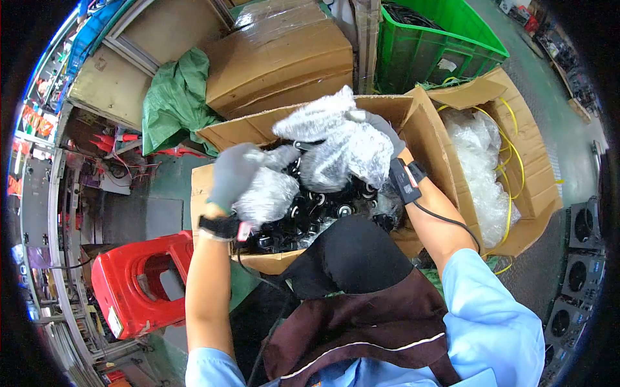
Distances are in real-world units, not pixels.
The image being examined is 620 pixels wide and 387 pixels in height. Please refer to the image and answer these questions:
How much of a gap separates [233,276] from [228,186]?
0.607m

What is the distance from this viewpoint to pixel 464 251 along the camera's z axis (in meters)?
0.223

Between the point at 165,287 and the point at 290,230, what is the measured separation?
843 mm

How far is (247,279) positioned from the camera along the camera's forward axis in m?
0.731

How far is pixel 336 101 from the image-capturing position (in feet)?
0.959

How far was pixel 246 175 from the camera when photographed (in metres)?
0.318

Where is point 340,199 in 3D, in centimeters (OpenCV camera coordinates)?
(8.3, 0.0, 55.4)

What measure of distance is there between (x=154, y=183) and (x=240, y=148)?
1.006m

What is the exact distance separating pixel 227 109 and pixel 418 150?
494 millimetres

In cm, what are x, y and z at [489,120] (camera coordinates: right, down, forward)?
(57.2, -25.5, 40.1)

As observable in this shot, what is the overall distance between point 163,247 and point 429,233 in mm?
834

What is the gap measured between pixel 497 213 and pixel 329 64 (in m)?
0.625

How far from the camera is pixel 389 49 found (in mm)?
464

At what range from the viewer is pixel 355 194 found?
1.866 ft

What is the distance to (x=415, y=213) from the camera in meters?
0.301

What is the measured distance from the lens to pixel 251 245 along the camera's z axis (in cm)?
53.8

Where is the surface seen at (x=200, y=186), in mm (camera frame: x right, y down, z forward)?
(-336, -40, 537)

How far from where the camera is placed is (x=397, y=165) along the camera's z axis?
0.897ft
